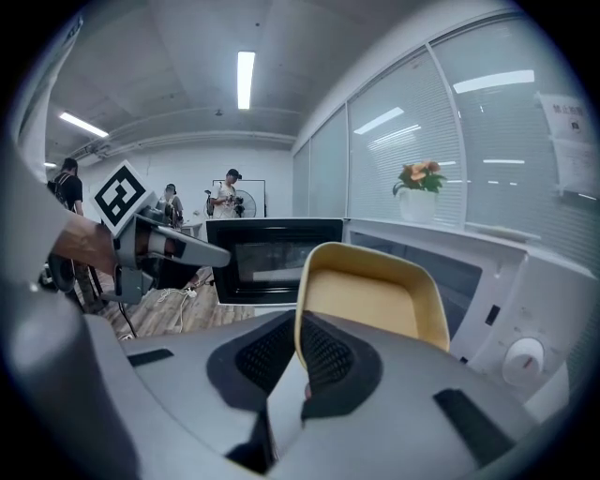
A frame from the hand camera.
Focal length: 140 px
Prompt: distance camera the yellow container @ (x=367, y=297)
Response: about 15 centimeters

Prompt: Tell me the distance from the viewpoint to the spot at (x=242, y=139).
Response: about 278 centimeters

Prompt: What's nearer the camera in this picture, the spot at (x=315, y=118) or the spot at (x=214, y=307)?
Response: the spot at (x=214, y=307)

Prompt: Is the spot at (x=220, y=229) further away from the camera than the spot at (x=309, y=146)? Yes or no?
Response: no

Prompt: i need the depth for the spot at (x=260, y=192)
Response: about 312 centimeters

Prompt: From where this photo was taken, how far away is the spot at (x=282, y=151)?
Response: about 322 centimeters

Prompt: Based on this photo, what's the distance between the spot at (x=242, y=139) and the yellow container @ (x=367, y=297)?
Response: about 389 centimeters

